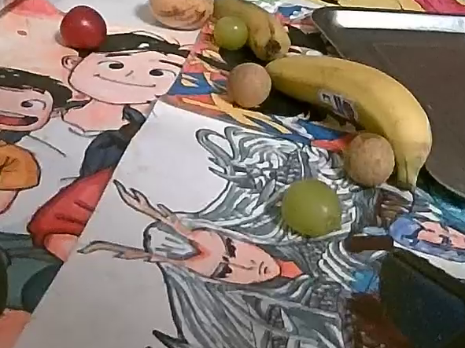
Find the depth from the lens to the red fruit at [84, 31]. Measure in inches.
about 15.6 in
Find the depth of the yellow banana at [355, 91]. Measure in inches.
about 12.5 in
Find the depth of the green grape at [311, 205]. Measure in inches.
about 9.5 in
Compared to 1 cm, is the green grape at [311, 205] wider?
yep
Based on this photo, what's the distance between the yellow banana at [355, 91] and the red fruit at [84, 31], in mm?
about 189 mm
